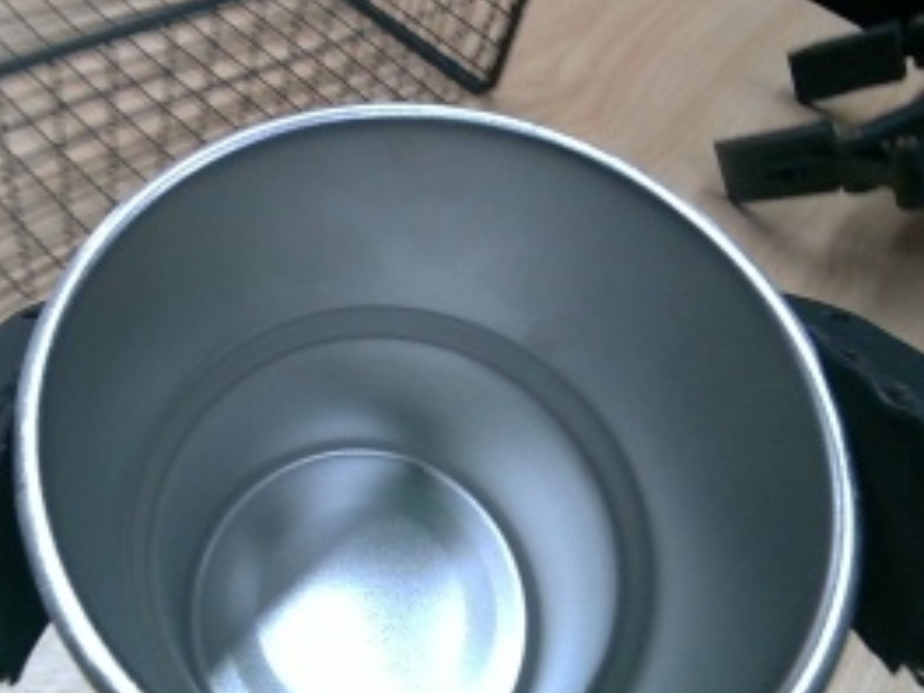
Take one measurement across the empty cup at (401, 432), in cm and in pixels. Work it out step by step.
True span ≈ 7.3 cm
Edge pixels: (19, 429), (841, 436)
Span in the image = √((841 - 19)² + (436 - 429)²) = 822 px
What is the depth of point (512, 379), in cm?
10.7
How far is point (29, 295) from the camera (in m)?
0.210
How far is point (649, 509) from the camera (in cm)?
9.3
